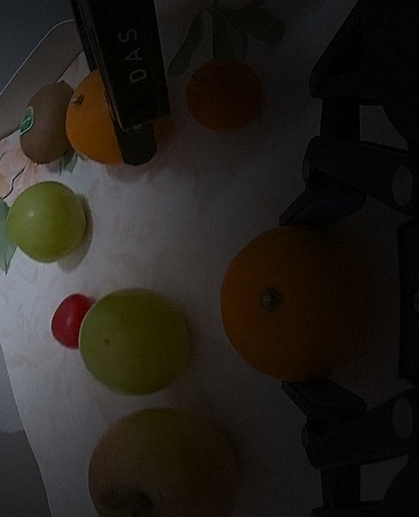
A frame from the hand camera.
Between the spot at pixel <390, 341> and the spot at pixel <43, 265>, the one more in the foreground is the spot at pixel <390, 341>.
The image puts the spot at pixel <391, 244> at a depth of 14.6 centimeters.
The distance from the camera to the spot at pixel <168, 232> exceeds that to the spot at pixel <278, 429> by 4.6 centimeters.
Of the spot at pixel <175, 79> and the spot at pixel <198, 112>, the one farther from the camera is the spot at pixel <175, 79>.
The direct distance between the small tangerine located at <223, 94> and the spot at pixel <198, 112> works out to 1.5 centimeters.
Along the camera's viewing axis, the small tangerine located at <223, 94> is 16.8 centimeters out.
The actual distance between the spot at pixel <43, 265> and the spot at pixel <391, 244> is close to 24.6 centimeters.
